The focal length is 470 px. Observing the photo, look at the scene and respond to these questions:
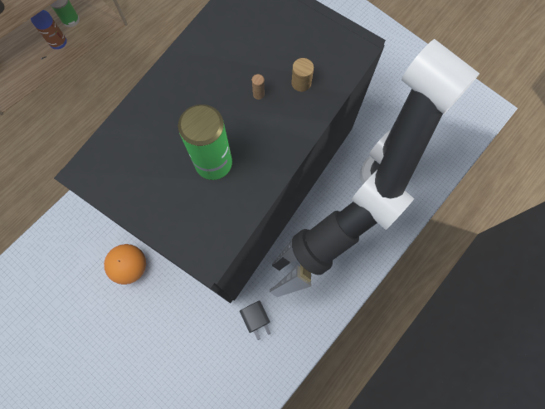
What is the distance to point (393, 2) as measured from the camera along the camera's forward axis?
6.414ft

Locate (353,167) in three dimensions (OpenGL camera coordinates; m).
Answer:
(0.177, 0.081, -1.017)

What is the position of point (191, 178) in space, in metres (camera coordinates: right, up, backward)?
(-0.115, 0.037, -0.672)

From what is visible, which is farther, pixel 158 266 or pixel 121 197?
pixel 158 266

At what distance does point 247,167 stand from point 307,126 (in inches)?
4.29

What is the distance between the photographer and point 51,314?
0.94 m

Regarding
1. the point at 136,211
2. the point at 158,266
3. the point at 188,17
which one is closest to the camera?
the point at 136,211

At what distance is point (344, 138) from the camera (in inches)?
39.77

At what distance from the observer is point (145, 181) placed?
0.67m

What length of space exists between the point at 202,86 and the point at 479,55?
5.159 feet

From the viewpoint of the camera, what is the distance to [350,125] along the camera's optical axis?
0.97 m

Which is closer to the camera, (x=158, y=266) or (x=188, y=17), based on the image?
(x=158, y=266)

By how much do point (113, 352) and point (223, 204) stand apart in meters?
0.45

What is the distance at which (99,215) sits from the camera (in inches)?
38.88

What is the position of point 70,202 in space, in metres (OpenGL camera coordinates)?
(-0.420, 0.006, -0.995)

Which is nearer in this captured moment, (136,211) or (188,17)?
(136,211)

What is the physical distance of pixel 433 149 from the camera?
1.03 m

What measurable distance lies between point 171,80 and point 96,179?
0.18m

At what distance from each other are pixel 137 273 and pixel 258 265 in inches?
9.11

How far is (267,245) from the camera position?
0.89 meters

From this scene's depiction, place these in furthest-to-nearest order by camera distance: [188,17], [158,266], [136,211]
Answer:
1. [188,17]
2. [158,266]
3. [136,211]

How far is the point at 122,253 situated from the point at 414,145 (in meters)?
0.57

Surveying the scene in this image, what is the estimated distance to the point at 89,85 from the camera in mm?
1844
